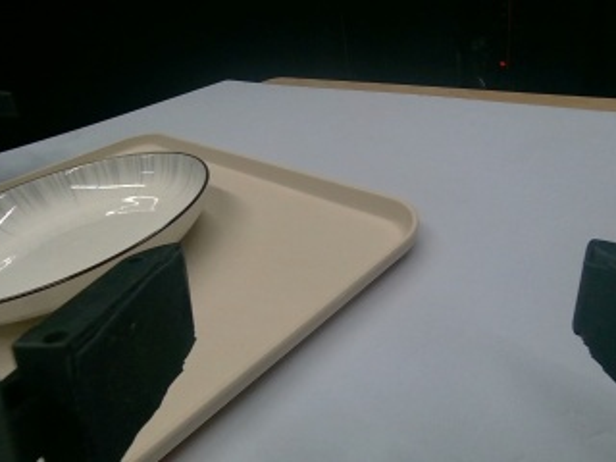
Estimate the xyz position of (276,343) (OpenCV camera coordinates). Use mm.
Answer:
(-12, 44, 165)

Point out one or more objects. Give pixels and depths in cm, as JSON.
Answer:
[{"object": "tray", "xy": [305, 241], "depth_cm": 24.5}, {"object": "plate", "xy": [54, 231], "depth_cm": 32.2}]

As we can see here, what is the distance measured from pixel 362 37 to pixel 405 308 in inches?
55.34

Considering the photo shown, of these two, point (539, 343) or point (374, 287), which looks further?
point (374, 287)

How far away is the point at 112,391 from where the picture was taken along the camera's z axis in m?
0.065

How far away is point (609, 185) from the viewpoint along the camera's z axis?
0.770ft

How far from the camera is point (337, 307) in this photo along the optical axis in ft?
0.600

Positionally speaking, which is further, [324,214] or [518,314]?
[324,214]

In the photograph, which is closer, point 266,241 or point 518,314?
point 518,314

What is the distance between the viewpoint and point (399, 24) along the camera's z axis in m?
1.435

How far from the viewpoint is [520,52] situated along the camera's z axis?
1.480 m

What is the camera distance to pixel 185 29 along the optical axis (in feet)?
2.893

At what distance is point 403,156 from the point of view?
0.327m

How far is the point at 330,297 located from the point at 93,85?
76.3 cm

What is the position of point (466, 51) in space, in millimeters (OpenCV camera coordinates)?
(621, -704, 1580)

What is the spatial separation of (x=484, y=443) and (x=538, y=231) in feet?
0.419

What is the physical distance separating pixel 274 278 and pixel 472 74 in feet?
5.585

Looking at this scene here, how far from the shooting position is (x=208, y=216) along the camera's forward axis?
0.296 m
